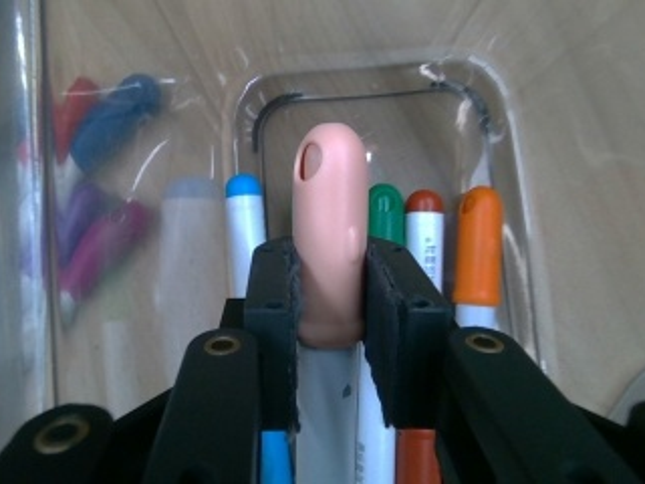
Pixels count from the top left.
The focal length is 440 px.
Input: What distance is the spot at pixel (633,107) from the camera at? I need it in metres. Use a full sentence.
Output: The distance between the lens and the spot at pixel (633,107) is 0.205 m.
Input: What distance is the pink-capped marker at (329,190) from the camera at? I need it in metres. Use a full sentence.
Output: The distance between the lens and the pink-capped marker at (329,190) is 0.099 m.
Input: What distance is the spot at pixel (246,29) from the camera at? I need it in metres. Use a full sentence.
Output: The distance between the lens and the spot at pixel (246,29) is 0.194 m.
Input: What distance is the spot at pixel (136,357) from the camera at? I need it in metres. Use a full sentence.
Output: The distance between the lens and the spot at pixel (136,357) is 0.178 m.
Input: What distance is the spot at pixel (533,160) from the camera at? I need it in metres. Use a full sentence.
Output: The distance between the lens and the spot at pixel (533,160) is 0.199 m.
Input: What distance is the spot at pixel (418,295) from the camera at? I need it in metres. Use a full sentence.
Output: The distance between the lens and the spot at pixel (418,295) is 0.080 m.
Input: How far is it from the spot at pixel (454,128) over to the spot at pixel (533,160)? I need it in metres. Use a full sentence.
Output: A string stretched from the spot at pixel (454,128) to the spot at pixel (533,160) would measure 0.037 m.
